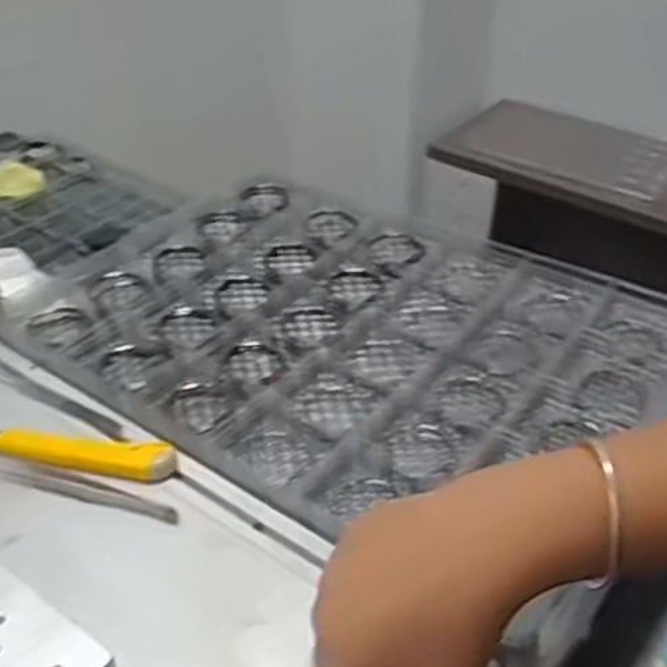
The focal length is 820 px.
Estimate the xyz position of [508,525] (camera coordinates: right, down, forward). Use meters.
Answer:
(0.071, 0.078, 0.332)

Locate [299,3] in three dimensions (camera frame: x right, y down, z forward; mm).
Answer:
(-63, -623, 1581)

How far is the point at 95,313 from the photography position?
2.035 ft

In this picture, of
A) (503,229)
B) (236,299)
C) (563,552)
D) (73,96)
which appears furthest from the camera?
(73,96)

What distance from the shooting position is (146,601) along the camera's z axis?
0.42 meters

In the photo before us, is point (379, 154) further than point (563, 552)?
Yes

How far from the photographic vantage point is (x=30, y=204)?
101.2cm

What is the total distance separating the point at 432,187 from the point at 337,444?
1.13 m

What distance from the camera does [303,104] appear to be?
1.67m

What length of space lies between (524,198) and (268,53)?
1.925 ft

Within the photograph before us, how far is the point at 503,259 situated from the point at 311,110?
3.627 ft

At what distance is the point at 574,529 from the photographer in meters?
0.32

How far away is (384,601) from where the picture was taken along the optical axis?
0.34 meters

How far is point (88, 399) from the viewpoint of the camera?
543 millimetres

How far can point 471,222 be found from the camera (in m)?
1.54

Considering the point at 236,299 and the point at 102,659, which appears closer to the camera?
the point at 102,659

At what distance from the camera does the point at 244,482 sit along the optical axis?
48.5cm

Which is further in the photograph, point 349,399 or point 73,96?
point 73,96

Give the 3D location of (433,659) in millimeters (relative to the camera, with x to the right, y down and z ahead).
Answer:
(42, 136, 338)

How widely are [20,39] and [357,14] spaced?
661 mm

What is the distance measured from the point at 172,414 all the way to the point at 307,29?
122.9cm

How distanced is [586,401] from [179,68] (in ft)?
4.55

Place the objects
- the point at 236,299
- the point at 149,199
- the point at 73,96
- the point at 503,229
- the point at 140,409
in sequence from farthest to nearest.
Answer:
1. the point at 73,96
2. the point at 503,229
3. the point at 149,199
4. the point at 236,299
5. the point at 140,409
